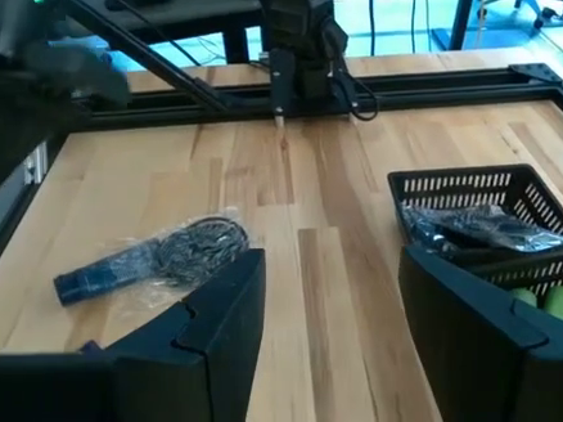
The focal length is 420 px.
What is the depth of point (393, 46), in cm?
274.5
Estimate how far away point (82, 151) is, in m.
0.570
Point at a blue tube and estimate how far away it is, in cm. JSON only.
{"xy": [149, 259], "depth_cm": 41.5}
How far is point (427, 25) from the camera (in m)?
2.972
